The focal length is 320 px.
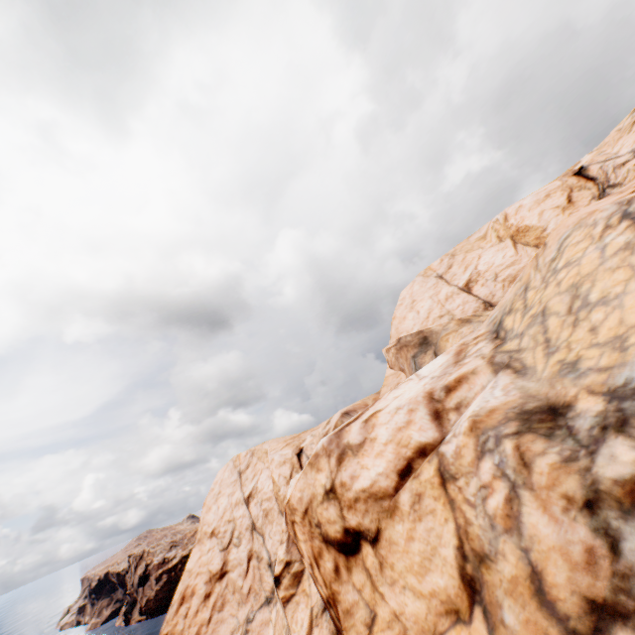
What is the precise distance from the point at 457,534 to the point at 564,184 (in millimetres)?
29249

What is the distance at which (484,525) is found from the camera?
8797 mm

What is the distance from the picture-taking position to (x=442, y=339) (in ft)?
93.0

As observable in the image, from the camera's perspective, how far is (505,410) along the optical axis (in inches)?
373

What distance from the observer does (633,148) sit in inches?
882

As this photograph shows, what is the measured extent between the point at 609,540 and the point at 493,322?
881 cm

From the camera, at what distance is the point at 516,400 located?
9.59 m

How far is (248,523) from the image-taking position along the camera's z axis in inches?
1601

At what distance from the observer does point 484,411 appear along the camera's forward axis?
975 cm

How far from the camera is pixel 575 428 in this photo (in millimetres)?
7938

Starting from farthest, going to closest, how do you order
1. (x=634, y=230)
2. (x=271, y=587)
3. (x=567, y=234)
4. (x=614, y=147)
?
(x=271, y=587) > (x=614, y=147) > (x=567, y=234) > (x=634, y=230)

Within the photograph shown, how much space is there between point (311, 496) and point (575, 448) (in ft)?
33.4

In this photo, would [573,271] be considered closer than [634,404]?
No

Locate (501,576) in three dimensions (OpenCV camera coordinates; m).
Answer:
(4.72, 6.65, 8.14)

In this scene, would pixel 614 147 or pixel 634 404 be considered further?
pixel 614 147

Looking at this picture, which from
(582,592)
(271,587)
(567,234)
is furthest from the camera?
(271,587)

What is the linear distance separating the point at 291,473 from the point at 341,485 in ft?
84.8

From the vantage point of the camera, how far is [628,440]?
22.3 feet

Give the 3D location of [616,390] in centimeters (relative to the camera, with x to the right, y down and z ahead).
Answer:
(708, 173, 751)

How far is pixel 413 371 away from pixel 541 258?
821 inches

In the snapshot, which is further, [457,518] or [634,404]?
[457,518]

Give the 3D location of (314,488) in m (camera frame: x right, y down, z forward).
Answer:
(-0.15, 7.50, 13.91)

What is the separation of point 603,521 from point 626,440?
5.81 feet
